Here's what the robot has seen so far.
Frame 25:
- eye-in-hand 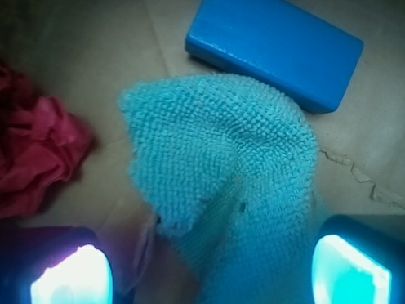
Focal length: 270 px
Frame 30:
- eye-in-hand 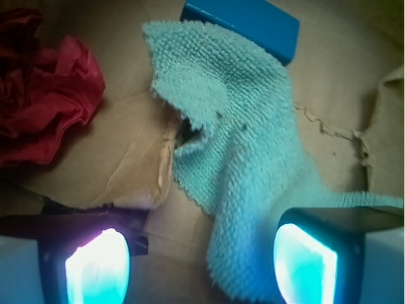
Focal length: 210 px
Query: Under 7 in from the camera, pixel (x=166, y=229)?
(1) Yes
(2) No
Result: (1) Yes
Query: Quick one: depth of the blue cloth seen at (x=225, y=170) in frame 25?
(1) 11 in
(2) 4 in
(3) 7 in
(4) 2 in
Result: (2) 4 in
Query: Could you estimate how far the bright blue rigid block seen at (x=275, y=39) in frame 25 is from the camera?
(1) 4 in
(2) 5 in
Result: (1) 4 in
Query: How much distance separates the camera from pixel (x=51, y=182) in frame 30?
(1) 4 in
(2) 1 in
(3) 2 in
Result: (1) 4 in
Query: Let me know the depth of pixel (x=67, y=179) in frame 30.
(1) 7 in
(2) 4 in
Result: (2) 4 in
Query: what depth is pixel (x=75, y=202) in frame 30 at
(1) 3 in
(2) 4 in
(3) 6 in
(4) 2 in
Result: (2) 4 in
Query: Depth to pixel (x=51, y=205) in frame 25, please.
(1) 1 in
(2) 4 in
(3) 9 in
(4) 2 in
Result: (2) 4 in
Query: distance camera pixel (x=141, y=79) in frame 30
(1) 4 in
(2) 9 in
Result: (1) 4 in
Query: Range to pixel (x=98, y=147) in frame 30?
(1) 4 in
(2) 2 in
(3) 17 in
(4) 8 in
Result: (1) 4 in
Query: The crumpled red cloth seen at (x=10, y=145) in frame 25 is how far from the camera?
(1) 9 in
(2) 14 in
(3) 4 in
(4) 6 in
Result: (3) 4 in
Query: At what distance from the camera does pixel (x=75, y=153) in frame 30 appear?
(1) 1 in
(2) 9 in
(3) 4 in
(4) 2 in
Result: (3) 4 in
